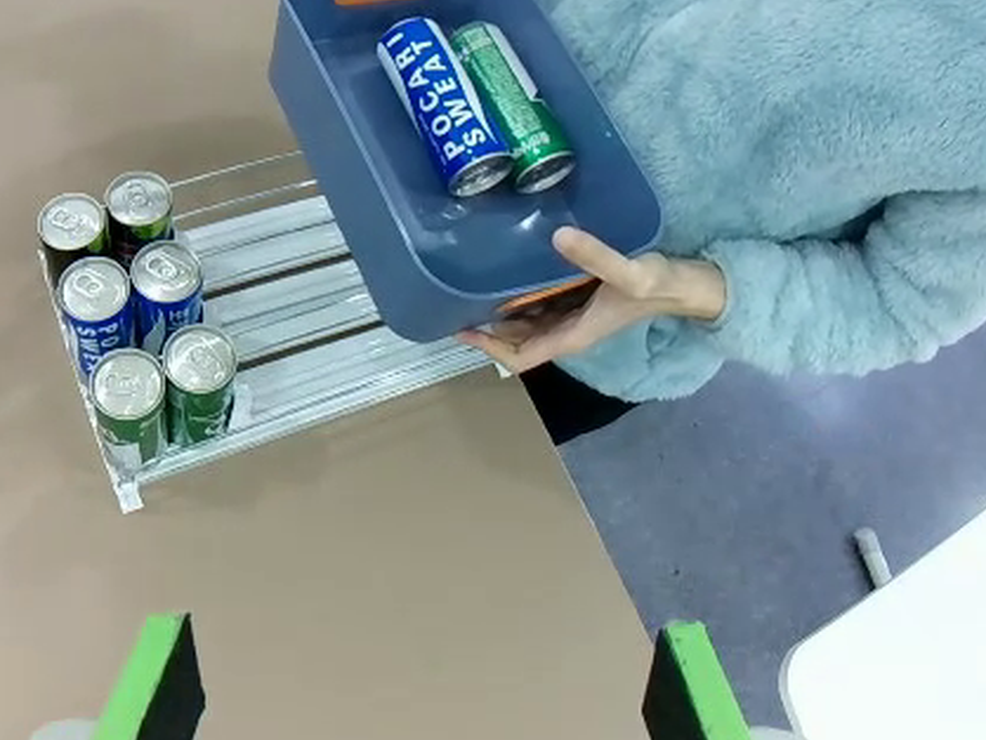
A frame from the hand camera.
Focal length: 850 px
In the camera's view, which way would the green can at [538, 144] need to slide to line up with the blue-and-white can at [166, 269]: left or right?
Left
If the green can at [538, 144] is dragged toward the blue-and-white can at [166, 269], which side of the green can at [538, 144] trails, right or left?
Right
